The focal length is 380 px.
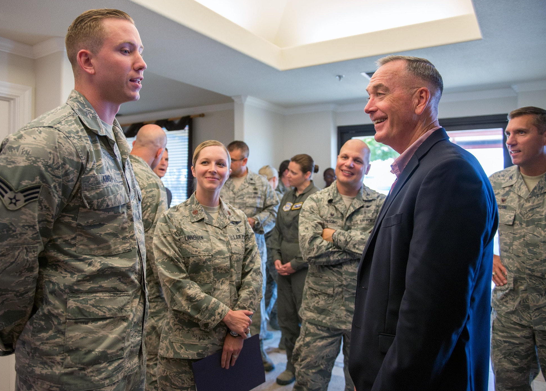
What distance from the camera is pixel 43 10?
257 centimetres

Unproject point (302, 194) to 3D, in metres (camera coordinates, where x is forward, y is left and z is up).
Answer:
(3.30, -0.26, 0.01)

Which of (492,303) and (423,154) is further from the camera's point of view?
(492,303)

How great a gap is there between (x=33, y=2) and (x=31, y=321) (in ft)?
7.62

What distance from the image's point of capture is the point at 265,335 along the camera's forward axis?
11.9ft

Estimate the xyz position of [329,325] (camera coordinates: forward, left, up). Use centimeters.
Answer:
(210, -32, -73)

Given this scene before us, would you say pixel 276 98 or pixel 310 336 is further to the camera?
pixel 276 98

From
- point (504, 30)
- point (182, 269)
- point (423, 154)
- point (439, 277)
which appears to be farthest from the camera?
point (504, 30)

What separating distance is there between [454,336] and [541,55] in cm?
380

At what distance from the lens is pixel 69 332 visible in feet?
3.47

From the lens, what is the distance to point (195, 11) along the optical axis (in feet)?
9.66

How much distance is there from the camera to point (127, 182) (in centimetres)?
126

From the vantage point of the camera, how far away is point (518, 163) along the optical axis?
88.1 inches

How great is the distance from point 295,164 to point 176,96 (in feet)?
11.2

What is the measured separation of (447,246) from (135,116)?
742 centimetres

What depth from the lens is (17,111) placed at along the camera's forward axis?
3.06 m

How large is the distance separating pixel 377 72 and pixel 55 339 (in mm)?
1281

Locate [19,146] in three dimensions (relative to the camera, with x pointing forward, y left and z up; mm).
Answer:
(979, 662, 129)

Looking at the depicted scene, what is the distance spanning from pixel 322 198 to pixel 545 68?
335cm

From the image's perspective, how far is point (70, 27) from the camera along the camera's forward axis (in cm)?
117

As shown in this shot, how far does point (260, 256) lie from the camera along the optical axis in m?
3.40

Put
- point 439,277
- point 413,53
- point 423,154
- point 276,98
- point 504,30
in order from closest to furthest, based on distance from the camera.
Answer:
point 439,277
point 423,154
point 504,30
point 413,53
point 276,98

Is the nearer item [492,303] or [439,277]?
[439,277]
